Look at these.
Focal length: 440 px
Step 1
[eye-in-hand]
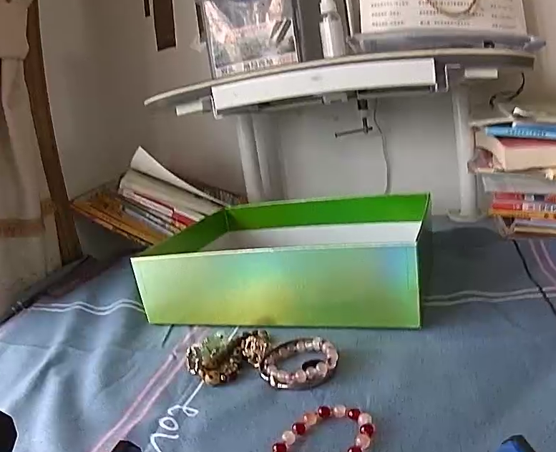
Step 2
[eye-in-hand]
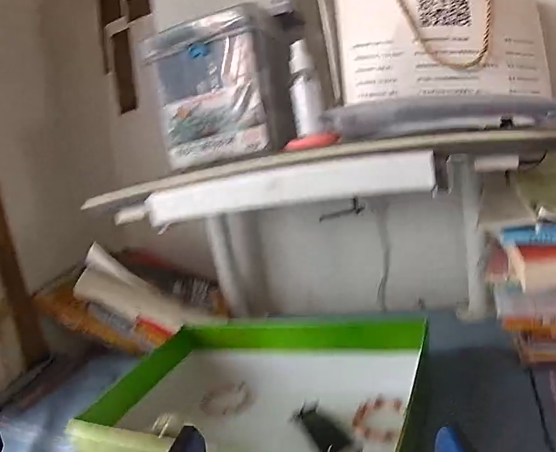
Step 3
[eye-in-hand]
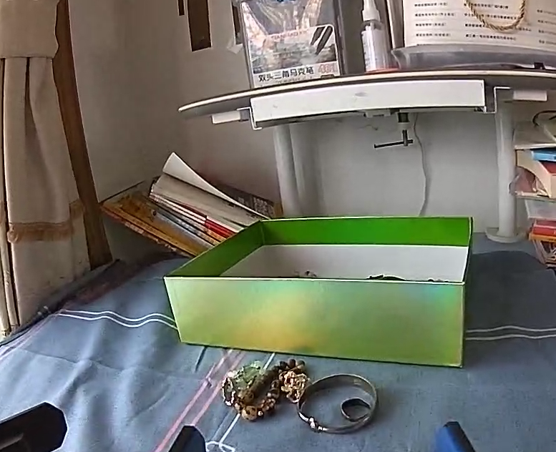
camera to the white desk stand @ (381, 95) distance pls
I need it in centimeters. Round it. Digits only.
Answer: 43
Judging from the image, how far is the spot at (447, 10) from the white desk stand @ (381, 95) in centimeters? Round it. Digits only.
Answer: 23
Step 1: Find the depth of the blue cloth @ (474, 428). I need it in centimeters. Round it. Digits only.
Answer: 21
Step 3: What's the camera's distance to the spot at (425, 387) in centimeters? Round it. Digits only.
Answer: 30
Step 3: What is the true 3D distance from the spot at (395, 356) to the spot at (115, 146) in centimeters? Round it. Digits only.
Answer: 64
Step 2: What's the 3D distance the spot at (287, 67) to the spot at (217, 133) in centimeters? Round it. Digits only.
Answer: 11
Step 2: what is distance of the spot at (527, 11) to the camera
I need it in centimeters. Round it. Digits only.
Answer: 41
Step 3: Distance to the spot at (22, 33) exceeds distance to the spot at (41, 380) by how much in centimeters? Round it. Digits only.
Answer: 11
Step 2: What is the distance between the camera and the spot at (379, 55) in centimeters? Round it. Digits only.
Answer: 47
